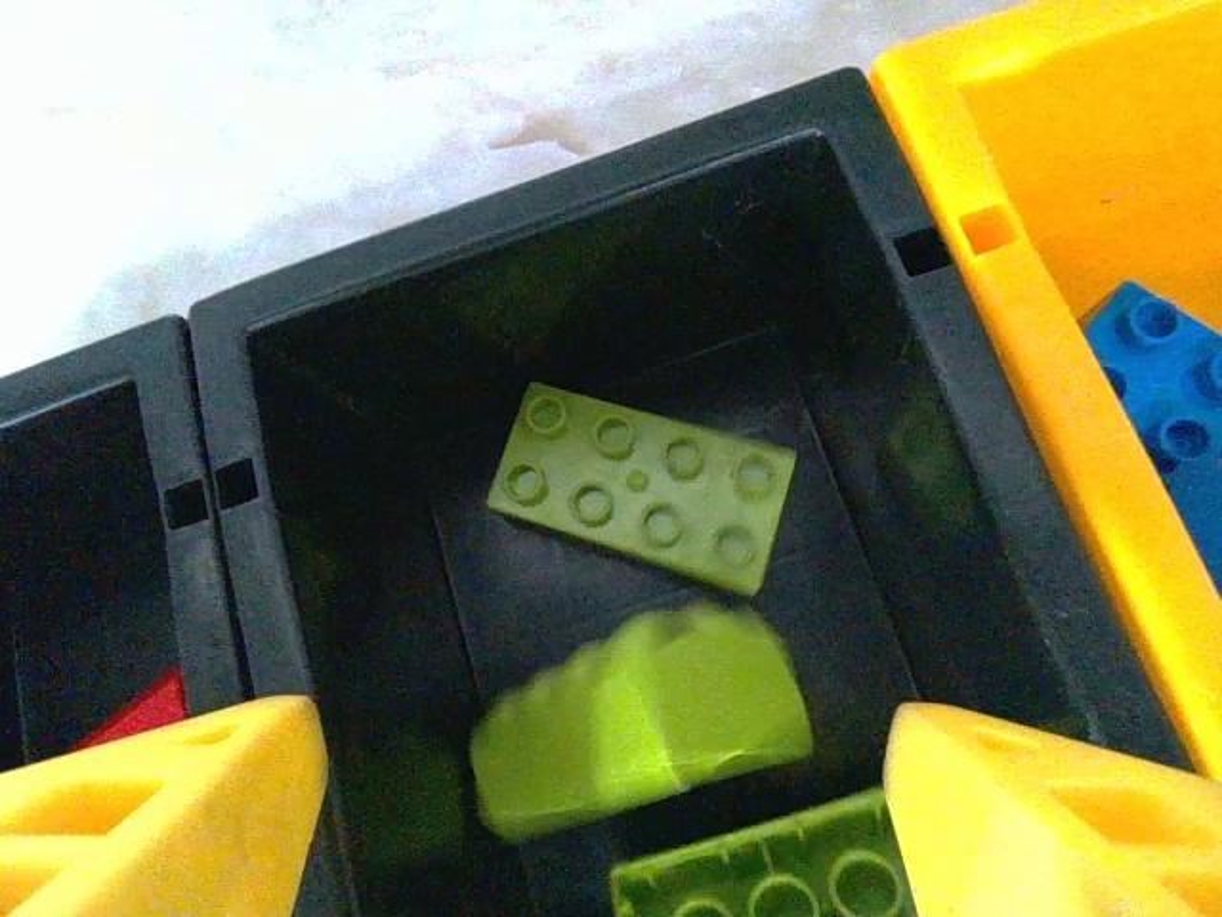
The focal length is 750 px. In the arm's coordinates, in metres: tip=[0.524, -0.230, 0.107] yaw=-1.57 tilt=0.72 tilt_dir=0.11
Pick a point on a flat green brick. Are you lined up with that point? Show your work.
Flat green brick: at (640, 490)
Spot straight below the gripper: (638, 704)
Gap right in the image: about 0.002 m
Gap up in the image: about 0.046 m
Image right, in the arm's axes = (cos(yaw), sin(yaw)) = (cos(-1.57), sin(-1.57)) = (0.001, -1.000)
Image up, in the arm's axes = (-sin(yaw), cos(yaw)) = (1.000, 0.001)
Move = gap right * image right + gap up * image up = 0.002 * (0.001, -1.000) + 0.046 * (1.000, 0.001) = (0.046, -0.002) m
Goal = tip + move = (0.524, -0.230) + (0.046, -0.002) = (0.570, -0.232) m
Length of the move = sqrt(0.046^2 + (-0.002)^2) = 0.046 m
Lined up (within 0.02 m)? 0.046 >= 0.02, so no
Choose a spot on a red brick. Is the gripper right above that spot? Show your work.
Red brick: at (142, 713)
Spot straight below the gripper: (638, 704)
Gap right in the image: about -0.099 m
Gap up in the image: about -0.001 m
Image right, in the arm's axes = (cos(yaw), sin(yaw)) = (cos(-1.57), sin(-1.57)) = (0.001, -1.000)
Image up, in the arm's axes = (-sin(yaw), cos(yaw)) = (1.000, 0.001)
Move = gap right * image right + gap up * image up = -0.099 * (0.001, -1.000) + (-0.001) * (1.000, 0.001) = (-0.001, 0.099) m
Goal = tip + move = (0.524, -0.230) + (-0.001, 0.099) = (0.523, -0.131) m
Length of the move = sqrt((-0.001)^2 + 0.099^2) = 0.099 m
Lined up (within 0.02 m)? 0.099 >= 0.02, so no
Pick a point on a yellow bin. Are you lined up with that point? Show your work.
Yellow bin: at (1070, 232)
Spot straight below the gripper: (638, 704)
Gap right in the image: about 0.107 m
Gap up in the image: about 0.112 m
Image right, in the arm's axes = (cos(yaw), sin(yaw)) = (cos(-1.57), sin(-1.57)) = (0.001, -1.000)
Image up, in the arm's axes = (-sin(yaw), cos(yaw)) = (1.000, 0.001)
Move = gap right * image right + gap up * image up = 0.107 * (0.001, -1.000) + 0.112 * (1.000, 0.001) = (0.112, -0.107) m
Goal = tip + move = (0.524, -0.230) + (0.112, -0.107) = (0.636, -0.337) m
Length of the move = sqrt(0.112^2 + (-0.107)^2) = 0.155 m
Lined up (within 0.02 m)? 0.155 >= 0.02, so no
